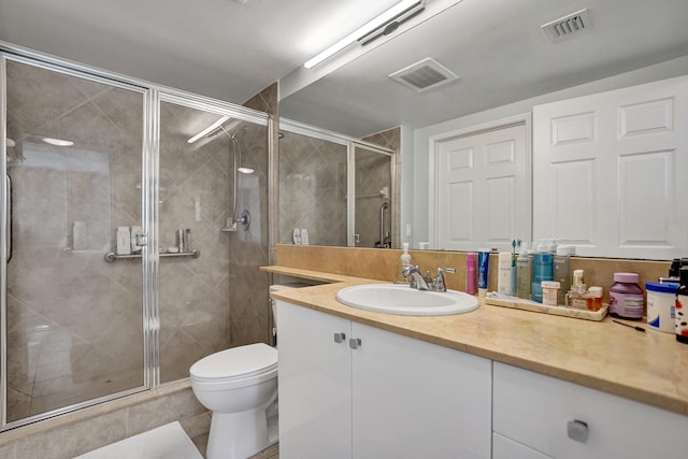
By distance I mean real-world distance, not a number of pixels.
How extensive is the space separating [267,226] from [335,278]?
0.93 metres

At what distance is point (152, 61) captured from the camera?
212 centimetres

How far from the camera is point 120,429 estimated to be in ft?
5.56

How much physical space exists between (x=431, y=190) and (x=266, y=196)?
1.35 metres

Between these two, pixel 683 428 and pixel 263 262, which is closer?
pixel 683 428

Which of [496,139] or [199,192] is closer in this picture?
[496,139]

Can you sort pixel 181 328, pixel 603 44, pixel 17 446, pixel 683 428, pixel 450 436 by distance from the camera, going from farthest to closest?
pixel 181 328
pixel 17 446
pixel 603 44
pixel 450 436
pixel 683 428

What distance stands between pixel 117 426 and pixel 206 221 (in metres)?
1.38

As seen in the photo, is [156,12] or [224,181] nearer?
[156,12]

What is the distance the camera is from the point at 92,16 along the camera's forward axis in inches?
66.2

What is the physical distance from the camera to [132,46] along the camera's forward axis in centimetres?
195

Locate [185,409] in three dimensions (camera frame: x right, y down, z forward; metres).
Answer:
(-0.94, 1.06, 1.90)

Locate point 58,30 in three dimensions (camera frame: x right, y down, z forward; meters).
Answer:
(-1.58, -1.10, 1.78)

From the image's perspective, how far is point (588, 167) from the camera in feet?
3.31

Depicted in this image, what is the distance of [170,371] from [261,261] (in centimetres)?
90

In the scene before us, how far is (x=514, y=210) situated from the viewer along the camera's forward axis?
46.8 inches

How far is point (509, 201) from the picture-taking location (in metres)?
1.20

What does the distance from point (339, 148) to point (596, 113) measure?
1276 millimetres

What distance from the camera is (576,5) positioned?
3.51ft

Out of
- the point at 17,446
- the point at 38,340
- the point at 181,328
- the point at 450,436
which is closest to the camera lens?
the point at 450,436

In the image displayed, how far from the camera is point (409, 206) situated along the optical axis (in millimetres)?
1534

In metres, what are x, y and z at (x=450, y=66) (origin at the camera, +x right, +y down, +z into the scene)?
(0.47, -0.73, 1.43)

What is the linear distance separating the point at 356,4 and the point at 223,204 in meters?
1.68
